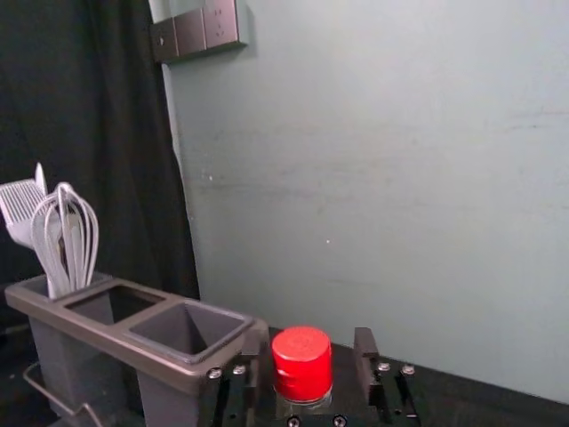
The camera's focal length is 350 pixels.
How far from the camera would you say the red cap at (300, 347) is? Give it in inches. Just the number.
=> 5.8
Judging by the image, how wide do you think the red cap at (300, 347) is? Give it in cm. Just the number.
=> 2.4
